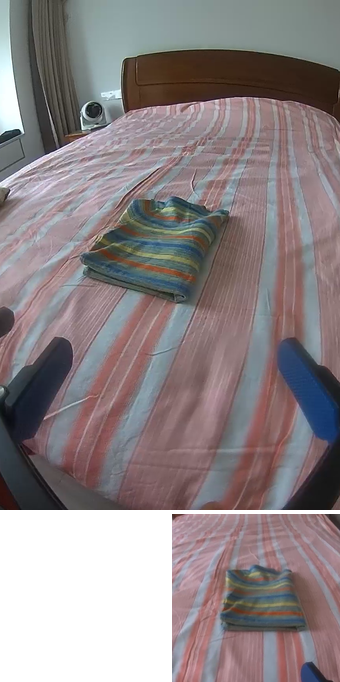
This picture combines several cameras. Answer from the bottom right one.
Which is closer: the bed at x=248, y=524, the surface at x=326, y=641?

The surface at x=326, y=641.

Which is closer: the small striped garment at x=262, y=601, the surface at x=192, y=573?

The small striped garment at x=262, y=601.

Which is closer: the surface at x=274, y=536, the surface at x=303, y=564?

The surface at x=303, y=564.

